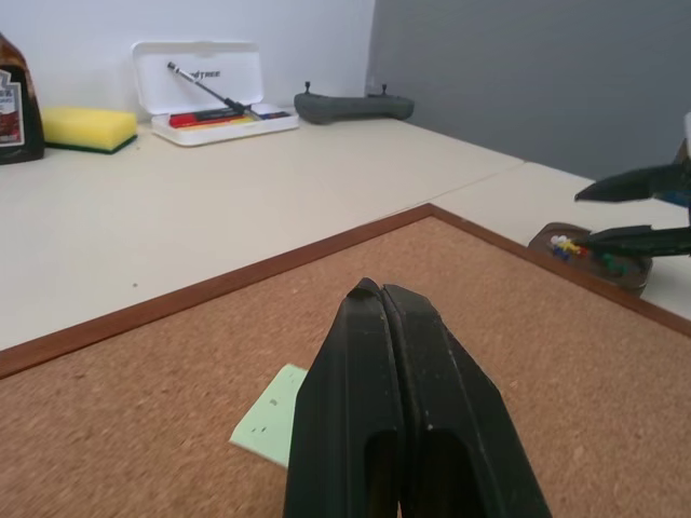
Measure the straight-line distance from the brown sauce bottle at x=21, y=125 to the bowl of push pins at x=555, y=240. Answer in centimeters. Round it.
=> ~51 cm
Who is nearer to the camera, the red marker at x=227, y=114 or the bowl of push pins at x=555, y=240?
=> The bowl of push pins
